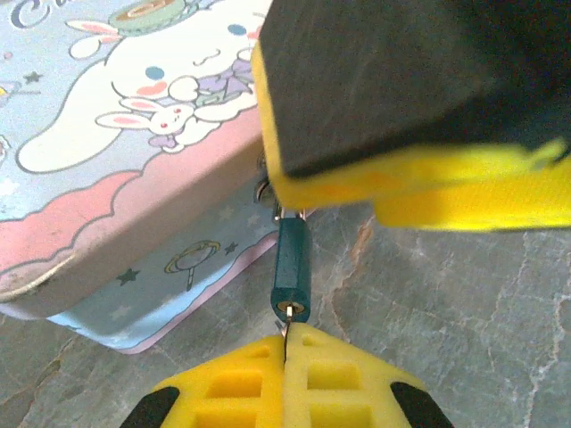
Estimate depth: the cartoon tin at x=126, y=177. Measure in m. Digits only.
0.091
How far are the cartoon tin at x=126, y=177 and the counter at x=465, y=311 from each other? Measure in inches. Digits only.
5.4
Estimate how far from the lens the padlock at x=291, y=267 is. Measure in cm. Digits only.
9.5
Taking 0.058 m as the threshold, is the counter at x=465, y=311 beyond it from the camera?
Yes
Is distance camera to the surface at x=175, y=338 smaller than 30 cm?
Yes
